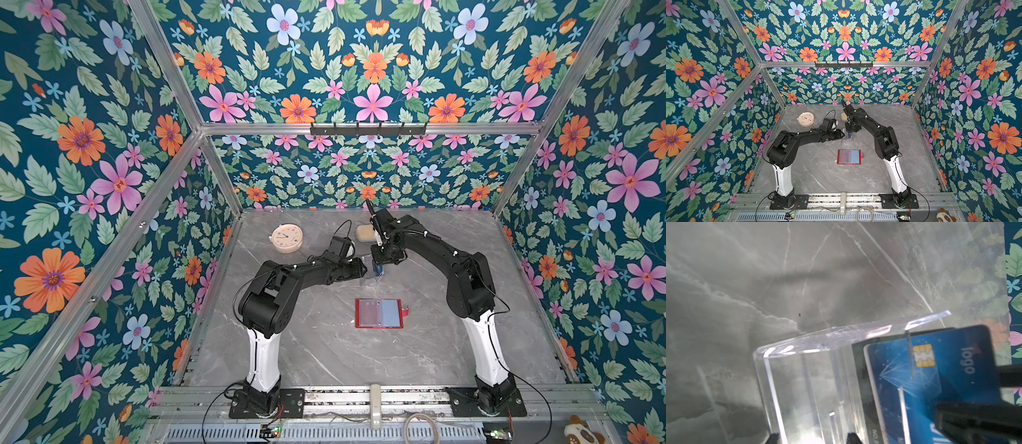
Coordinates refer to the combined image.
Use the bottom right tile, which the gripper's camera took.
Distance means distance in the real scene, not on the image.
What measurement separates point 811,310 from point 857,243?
0.073m

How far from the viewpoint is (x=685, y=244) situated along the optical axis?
7.8 centimetres

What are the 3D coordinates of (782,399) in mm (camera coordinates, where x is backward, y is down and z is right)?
(-104, 38, -38)

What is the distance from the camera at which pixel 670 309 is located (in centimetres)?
7.3

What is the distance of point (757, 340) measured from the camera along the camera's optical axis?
9.8 centimetres

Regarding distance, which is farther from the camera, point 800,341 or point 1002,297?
point 1002,297

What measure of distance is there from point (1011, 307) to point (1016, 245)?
14.4cm

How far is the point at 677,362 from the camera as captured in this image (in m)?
0.073

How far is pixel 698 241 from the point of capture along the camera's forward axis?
3.22 inches

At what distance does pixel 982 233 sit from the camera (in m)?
0.403

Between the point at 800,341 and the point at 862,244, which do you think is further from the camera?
the point at 862,244

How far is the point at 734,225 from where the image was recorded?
9.3cm

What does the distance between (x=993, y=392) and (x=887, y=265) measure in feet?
0.429

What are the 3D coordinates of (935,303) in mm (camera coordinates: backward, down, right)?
(-250, -34, 112)

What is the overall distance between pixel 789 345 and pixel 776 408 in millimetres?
36

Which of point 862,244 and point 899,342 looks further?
point 862,244

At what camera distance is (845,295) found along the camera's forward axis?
5.77 inches
